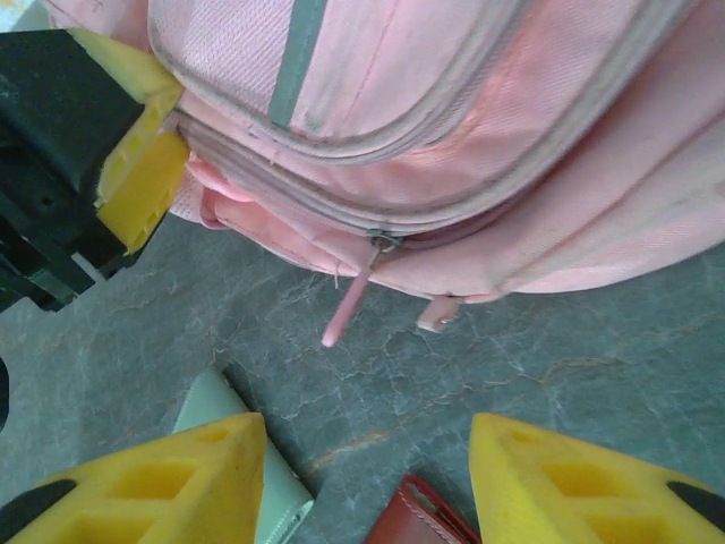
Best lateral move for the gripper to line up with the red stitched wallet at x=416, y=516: right.
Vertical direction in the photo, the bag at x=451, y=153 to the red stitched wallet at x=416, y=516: down.
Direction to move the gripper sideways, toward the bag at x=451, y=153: right.
